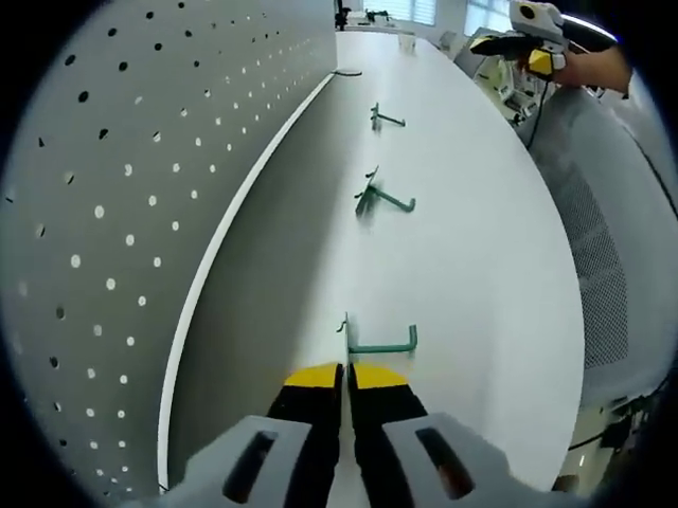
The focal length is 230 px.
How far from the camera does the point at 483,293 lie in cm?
13.8

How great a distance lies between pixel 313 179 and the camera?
0.19 m

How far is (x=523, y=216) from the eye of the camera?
0.557ft

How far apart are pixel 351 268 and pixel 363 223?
0.124ft

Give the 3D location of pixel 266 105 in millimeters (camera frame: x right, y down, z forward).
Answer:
(-75, -153, 176)

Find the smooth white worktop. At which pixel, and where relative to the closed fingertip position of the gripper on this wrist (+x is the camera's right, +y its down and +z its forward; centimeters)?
(477, 243), offset (11.1, -6.2, 3.2)

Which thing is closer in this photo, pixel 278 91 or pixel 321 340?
pixel 321 340

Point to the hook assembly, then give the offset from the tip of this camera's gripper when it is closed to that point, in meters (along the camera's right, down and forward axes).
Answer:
(380, 348), offset (0.026, 0.003, 0.000)

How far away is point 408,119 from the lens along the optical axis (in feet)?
0.81

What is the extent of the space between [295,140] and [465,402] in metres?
0.29

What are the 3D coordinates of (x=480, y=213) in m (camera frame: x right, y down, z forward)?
(0.124, -0.040, 0.170)

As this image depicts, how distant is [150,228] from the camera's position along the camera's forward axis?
9.1 cm

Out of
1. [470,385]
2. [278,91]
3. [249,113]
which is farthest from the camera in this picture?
[278,91]

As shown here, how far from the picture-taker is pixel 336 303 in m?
0.14

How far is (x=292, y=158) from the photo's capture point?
0.21m

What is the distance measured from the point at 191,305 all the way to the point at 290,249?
3.45 inches

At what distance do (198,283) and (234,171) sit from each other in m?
0.10

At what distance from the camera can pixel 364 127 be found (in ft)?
0.76

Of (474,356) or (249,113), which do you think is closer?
(474,356)

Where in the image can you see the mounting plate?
(127,201)
